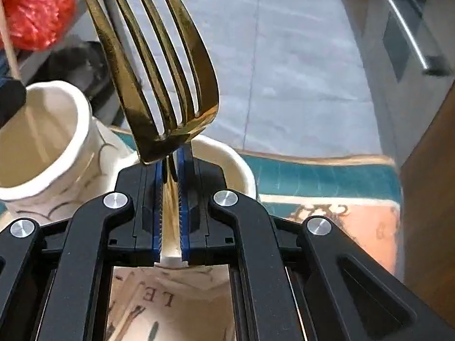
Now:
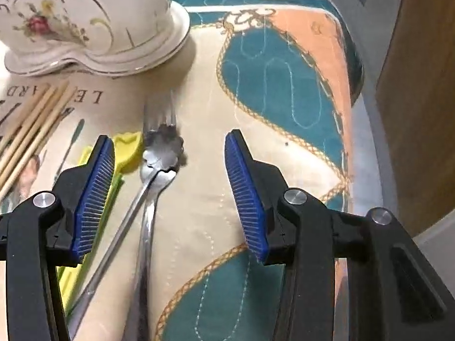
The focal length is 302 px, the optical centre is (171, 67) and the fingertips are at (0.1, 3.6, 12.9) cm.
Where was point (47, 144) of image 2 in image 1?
[123, 340]
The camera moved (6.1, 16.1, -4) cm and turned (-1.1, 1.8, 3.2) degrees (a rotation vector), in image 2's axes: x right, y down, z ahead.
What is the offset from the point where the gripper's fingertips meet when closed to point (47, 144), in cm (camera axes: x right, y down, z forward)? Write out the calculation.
Match in image 1: (123, 340)
Lens distortion: too large to triangulate
Depth by eye ≈ 20.7 cm
Right of the camera ≈ -9.3 cm
Down from the camera ≈ 5.8 cm
From the fingertips = (right, down, depth) - fingertips = (-9.3, 5.8, 20.7) - (0.1, 3.6, 12.9) = (-9.4, 2.2, 7.8) cm
Between the fingers? no
